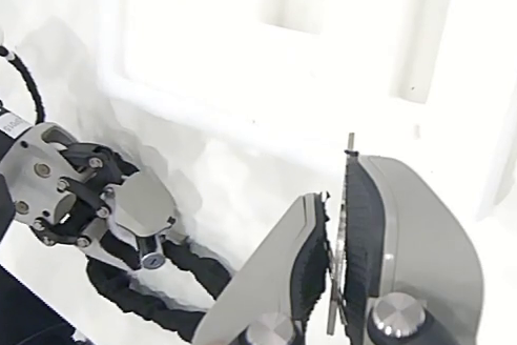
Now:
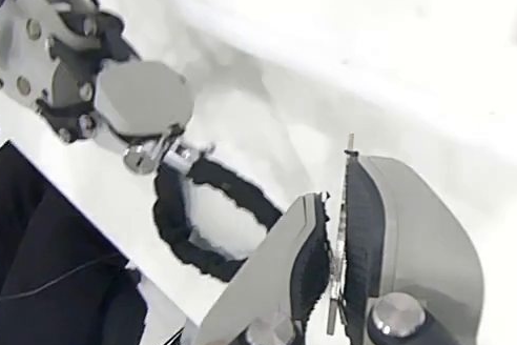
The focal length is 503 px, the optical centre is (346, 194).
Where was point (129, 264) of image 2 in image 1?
[77, 334]
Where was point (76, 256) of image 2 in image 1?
[18, 330]
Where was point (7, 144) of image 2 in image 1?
out of view
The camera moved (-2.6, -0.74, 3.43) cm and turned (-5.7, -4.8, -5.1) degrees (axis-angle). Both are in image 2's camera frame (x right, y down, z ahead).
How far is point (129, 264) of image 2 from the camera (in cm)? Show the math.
Match in image 1: (77, 334)
Lens distortion: small
Corrected for the turn = (77, 334) rotated by (5.7, 4.8, 5.1) degrees = (125, 256)
Parallax in y = 256 - 264 = -8 px, too small to triangulate
Depth ~ 74.5 cm
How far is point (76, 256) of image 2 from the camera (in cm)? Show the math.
Match in image 1: (18, 330)
Lens distortion: small
Corrected for the turn = (18, 330) rotated by (5.7, 4.8, 5.1) degrees = (73, 247)
Parallax in y = 247 - 256 = -9 px, too small to triangulate
Depth ~ 70.1 cm
